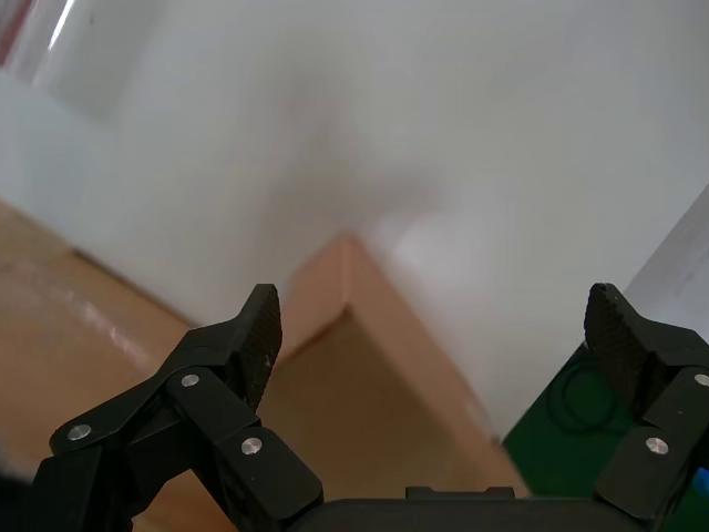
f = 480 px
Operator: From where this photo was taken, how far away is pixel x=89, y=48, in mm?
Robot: 331 mm
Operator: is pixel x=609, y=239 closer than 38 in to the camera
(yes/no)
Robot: yes
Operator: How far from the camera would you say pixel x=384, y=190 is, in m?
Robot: 0.370 m
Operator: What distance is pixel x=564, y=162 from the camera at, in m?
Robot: 0.369 m
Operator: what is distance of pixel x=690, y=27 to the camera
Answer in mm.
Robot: 354 mm
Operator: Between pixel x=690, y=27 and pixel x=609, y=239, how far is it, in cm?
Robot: 17.5 cm
